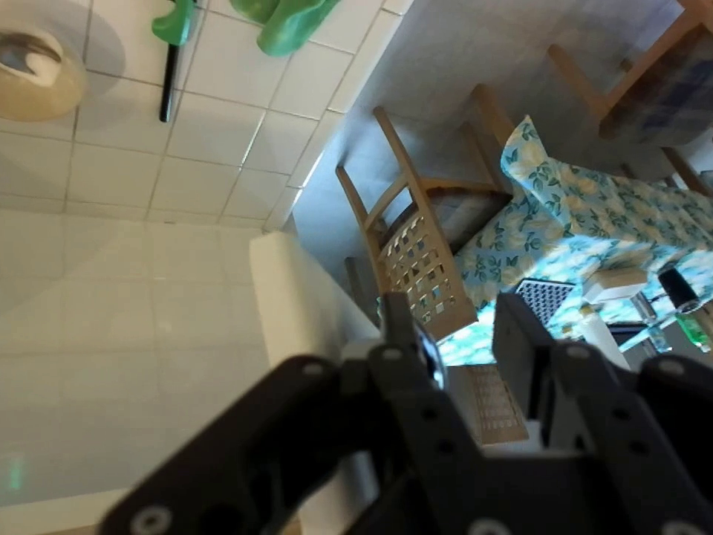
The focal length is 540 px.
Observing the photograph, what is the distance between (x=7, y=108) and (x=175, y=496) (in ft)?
2.09

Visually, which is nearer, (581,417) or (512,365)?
(581,417)

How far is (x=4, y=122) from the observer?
2.031ft

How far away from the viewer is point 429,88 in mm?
1791

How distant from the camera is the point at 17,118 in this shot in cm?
59.5

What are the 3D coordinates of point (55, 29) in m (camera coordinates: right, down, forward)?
(-0.303, -0.240, 0.549)

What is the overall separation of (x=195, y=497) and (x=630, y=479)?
0.07m

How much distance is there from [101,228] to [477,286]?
115.1 centimetres

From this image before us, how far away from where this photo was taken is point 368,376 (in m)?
0.12

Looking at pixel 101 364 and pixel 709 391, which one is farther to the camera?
pixel 101 364

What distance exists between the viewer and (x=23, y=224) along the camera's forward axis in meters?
0.71

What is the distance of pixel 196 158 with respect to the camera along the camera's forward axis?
0.74 metres

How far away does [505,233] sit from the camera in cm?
161.6

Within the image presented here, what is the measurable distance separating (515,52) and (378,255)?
0.81 m

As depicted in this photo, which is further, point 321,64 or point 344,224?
point 344,224

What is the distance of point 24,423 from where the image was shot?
576mm

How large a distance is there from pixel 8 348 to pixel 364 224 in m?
1.19

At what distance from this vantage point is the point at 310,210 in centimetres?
203.3

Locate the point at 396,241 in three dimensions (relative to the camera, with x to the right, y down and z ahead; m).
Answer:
(0.118, -0.078, 1.612)

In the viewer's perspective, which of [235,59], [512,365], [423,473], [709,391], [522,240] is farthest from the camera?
[522,240]

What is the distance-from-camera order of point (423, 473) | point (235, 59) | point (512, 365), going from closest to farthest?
point (423, 473) < point (512, 365) < point (235, 59)

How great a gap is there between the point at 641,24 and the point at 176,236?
1752mm

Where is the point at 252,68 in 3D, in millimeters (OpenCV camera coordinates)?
(-122, -235, 644)
